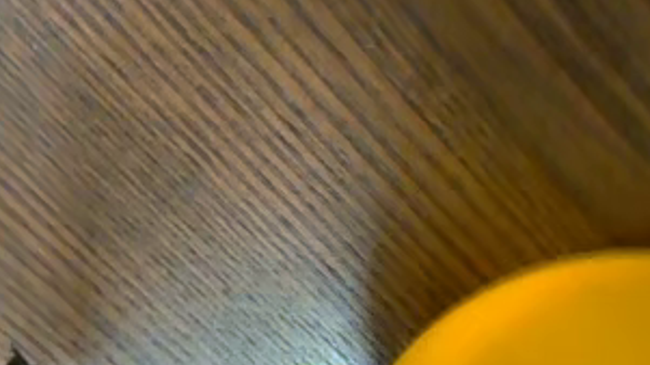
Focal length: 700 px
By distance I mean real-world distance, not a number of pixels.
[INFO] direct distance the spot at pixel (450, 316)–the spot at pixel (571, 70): 1.4 in
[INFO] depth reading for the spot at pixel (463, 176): 3.6 in
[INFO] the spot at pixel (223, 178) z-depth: 3.7 in
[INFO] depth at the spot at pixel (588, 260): 3.6 in
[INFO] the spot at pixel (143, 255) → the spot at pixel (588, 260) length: 2.4 in
